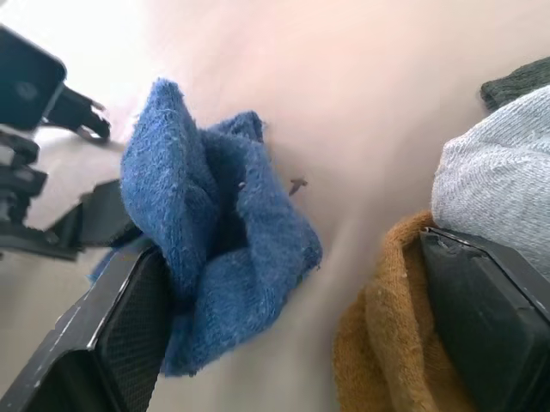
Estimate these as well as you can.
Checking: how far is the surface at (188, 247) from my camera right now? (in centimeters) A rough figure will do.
8 centimeters
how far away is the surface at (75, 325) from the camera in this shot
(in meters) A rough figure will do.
0.06 meters
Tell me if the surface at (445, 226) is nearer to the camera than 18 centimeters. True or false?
True
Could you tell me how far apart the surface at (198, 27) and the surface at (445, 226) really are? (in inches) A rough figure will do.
8 inches
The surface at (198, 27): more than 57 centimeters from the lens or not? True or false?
False
